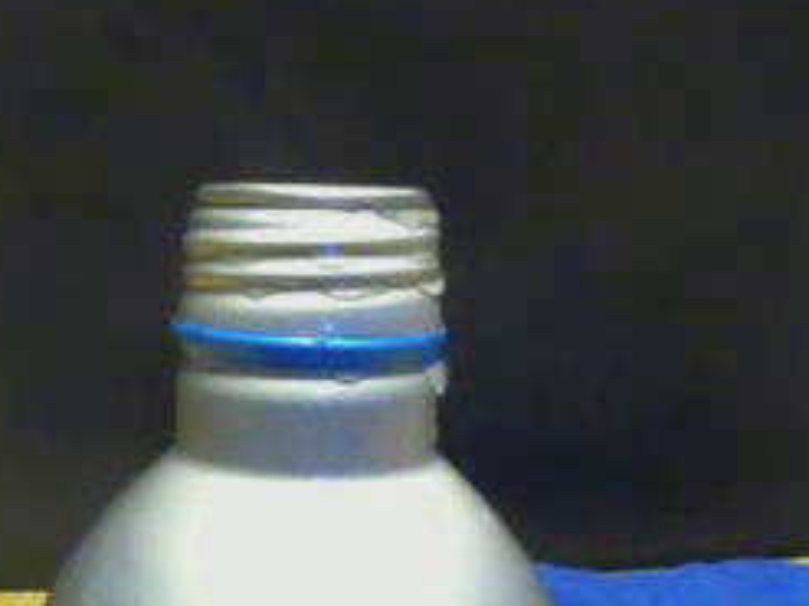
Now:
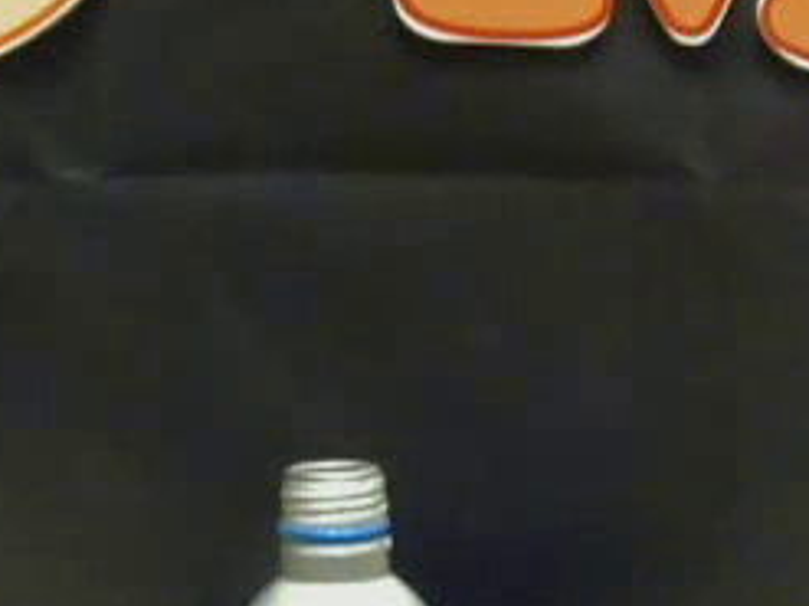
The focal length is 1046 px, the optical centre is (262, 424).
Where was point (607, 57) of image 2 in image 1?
out of view
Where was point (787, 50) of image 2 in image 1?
out of view
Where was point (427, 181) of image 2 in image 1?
out of view
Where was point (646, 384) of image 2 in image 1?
[752, 209]
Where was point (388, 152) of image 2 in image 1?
out of view
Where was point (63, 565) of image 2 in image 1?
out of view
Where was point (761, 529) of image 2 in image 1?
out of view
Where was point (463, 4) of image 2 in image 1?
out of view
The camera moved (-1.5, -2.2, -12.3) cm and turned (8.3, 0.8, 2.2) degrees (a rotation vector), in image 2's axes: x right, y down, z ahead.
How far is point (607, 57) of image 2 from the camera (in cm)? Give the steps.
Match in image 1: out of view, so can't triangulate
Depth by eye ≈ 42.9 cm
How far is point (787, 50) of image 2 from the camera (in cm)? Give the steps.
Match in image 1: out of view, so can't triangulate
Depth by eye ≈ 43.1 cm
